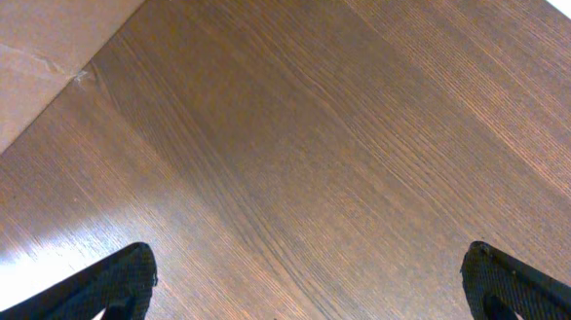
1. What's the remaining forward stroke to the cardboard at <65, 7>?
About 28.9cm.
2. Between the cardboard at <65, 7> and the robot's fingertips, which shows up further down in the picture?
The robot's fingertips.
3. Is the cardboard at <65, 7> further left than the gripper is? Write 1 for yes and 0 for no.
1
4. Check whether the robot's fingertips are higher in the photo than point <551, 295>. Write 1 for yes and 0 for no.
1.
